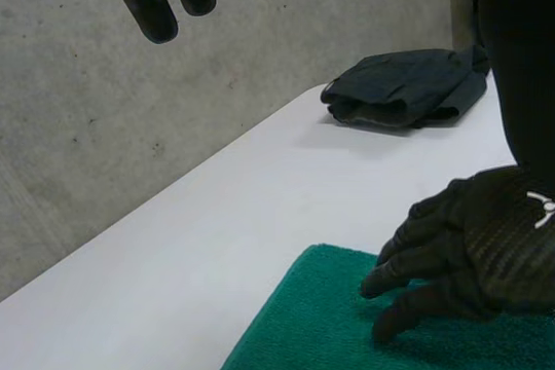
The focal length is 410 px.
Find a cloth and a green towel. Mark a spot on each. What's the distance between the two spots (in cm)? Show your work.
Cloth: pixel (417, 88), depth ≈ 59.9 cm
Green towel: pixel (312, 327), depth ≈ 30.7 cm
Difference in the image plane ≈ 26.1 cm
Depth difference = 59.9 - 30.7 = 29.2 cm
Distance = √(difference in the image plane² + depth difference²) = √(26.1² + 29.2²) = 39.2 cm
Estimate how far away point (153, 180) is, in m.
0.730
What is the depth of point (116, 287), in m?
0.495
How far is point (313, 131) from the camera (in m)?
0.746
